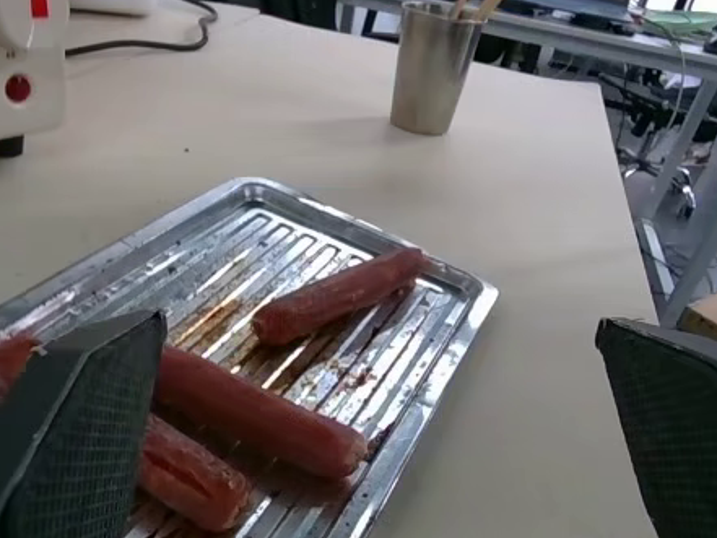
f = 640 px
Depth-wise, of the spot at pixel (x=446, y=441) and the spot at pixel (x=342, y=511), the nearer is the spot at pixel (x=342, y=511).
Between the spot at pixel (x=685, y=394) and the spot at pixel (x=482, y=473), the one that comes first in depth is the spot at pixel (x=685, y=394).
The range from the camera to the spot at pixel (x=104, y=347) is 78 millimetres.
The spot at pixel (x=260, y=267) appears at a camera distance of 277 millimetres.
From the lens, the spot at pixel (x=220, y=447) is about 186 millimetres away.
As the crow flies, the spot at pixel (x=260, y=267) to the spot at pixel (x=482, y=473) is 130 millimetres.
